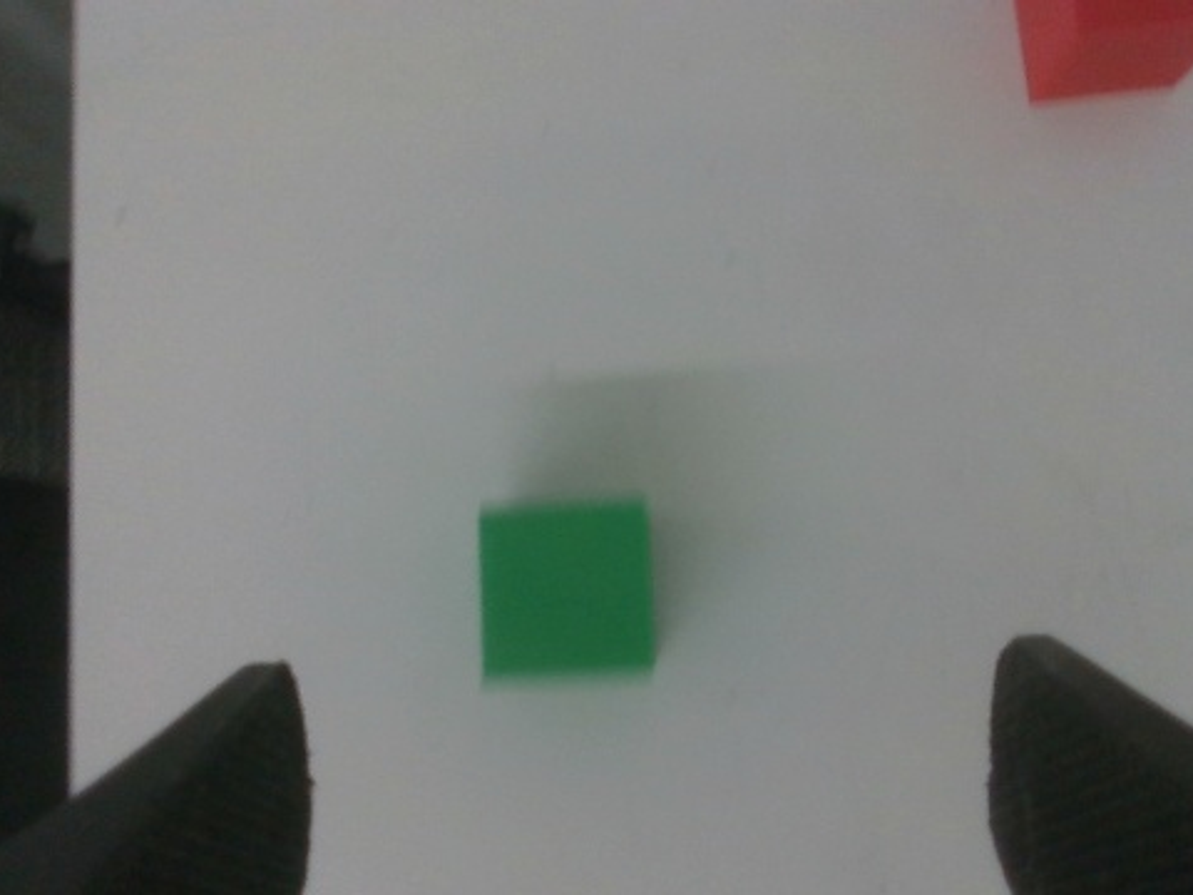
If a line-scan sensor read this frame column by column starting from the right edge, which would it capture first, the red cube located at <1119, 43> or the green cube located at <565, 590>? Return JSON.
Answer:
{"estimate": "the red cube"}
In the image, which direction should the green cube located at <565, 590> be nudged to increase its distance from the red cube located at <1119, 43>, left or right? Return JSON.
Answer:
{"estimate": "left"}
